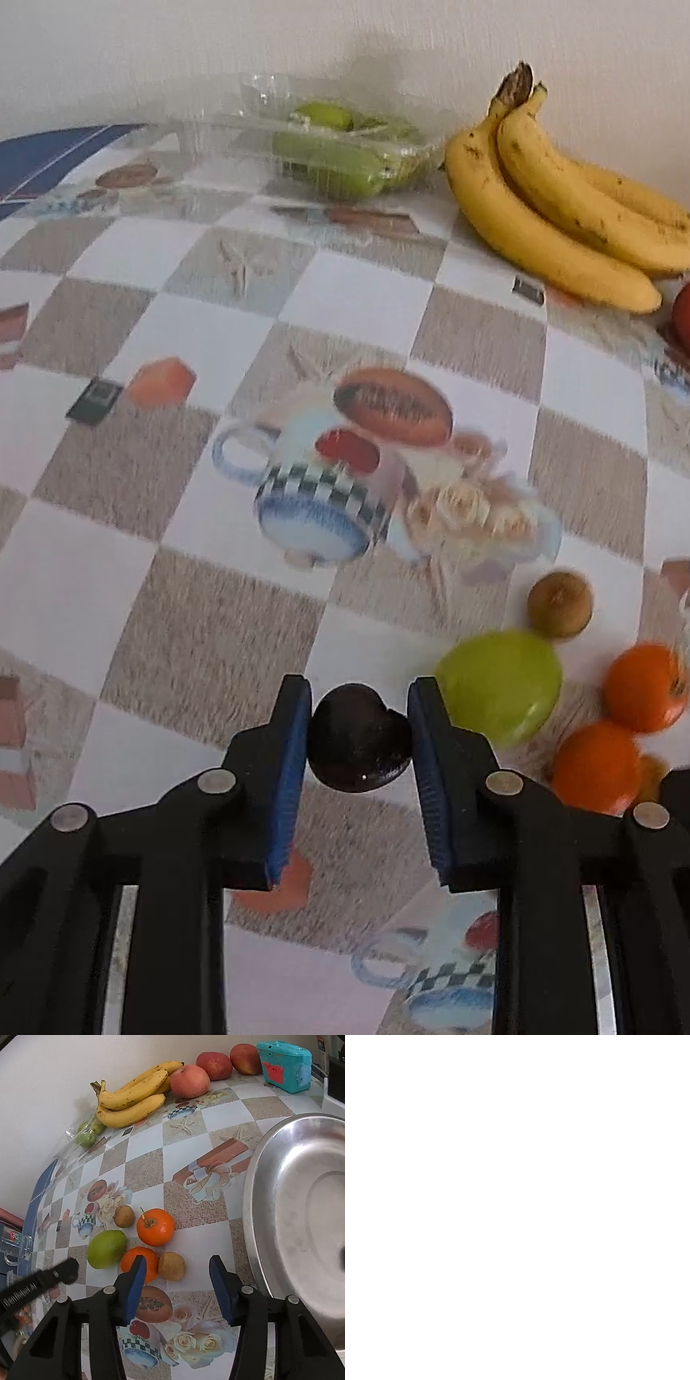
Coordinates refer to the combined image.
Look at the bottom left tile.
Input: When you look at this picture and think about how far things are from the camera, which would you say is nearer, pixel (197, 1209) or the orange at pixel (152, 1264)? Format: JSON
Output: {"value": "orange at pixel (152, 1264)"}
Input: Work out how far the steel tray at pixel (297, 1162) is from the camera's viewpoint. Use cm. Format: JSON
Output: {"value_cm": 12.6}
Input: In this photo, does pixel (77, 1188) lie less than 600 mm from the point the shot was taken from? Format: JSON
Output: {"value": true}
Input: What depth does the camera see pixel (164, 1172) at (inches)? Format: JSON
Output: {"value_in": 7.9}
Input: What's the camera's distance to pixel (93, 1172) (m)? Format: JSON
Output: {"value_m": 0.287}
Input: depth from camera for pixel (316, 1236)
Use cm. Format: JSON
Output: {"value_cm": 9.9}
